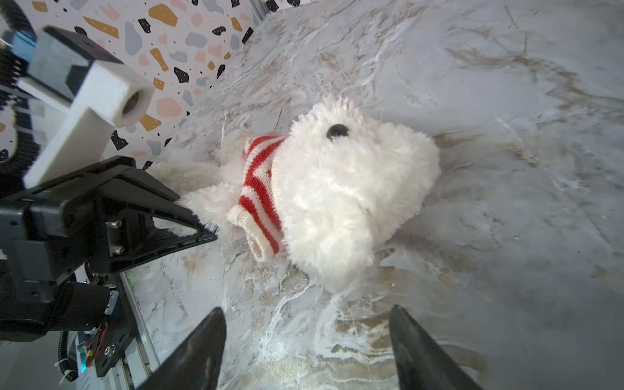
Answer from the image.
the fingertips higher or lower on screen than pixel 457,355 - Higher
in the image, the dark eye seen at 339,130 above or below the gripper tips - Above
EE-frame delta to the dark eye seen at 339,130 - Right by 0.9 inches / up by 2.2 inches / forward by 3.2 inches
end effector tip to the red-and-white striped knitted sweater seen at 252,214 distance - 3.6 inches
